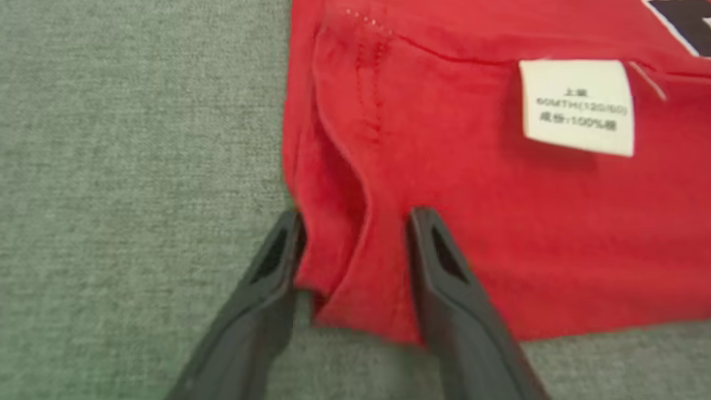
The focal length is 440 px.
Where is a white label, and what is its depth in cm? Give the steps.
Pixel: (579, 98)
Edge pixels: (523, 108), (632, 108)
Size in the image = 632 - 523 = 109 px
Actual size ≈ 2.7 cm
Depth = focal length * actual size / size in the image = 440 * 2.7 / 109 = 10.9 cm
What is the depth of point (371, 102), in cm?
11.7
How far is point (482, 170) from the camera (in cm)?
11.0
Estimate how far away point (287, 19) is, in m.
0.14
